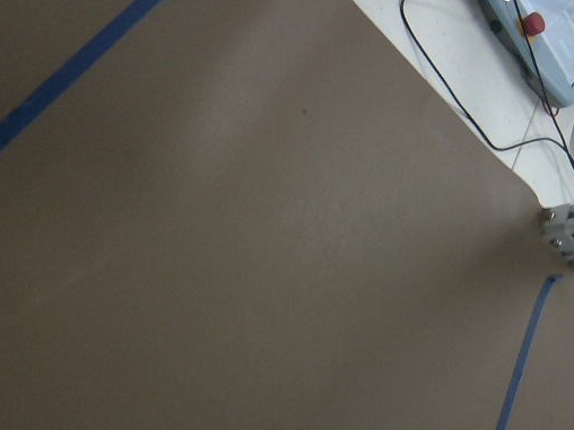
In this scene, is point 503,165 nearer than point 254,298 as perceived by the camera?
No

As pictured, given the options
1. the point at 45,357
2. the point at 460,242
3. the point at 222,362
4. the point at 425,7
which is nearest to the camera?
the point at 45,357

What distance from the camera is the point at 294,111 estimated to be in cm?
37.0

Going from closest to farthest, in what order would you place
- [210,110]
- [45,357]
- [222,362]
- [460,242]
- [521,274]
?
[45,357] < [222,362] < [210,110] < [460,242] < [521,274]

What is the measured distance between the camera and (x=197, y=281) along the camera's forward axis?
12.05 inches

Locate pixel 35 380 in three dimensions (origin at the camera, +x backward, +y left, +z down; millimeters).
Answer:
(-254, 121, 80)

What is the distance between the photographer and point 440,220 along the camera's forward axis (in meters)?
0.42

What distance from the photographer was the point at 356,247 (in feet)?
1.22

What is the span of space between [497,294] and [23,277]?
357 mm

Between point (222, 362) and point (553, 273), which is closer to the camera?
point (222, 362)

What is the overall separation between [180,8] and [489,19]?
0.50m

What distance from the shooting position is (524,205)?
0.48 m

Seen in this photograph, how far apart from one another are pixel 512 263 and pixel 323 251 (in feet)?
0.66

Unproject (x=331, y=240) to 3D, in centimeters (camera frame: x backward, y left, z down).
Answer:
(-36.1, -3.1, 1.8)

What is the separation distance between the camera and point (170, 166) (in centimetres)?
31.3

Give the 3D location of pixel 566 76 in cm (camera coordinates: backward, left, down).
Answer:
(-71.7, -38.4, -19.1)

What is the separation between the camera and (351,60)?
1.340 feet

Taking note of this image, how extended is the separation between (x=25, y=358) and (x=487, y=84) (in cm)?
61.2

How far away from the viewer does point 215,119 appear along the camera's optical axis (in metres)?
0.34

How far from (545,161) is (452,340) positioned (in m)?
0.41

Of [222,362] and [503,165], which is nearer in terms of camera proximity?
[222,362]

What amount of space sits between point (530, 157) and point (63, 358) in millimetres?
622

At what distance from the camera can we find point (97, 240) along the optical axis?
0.928ft
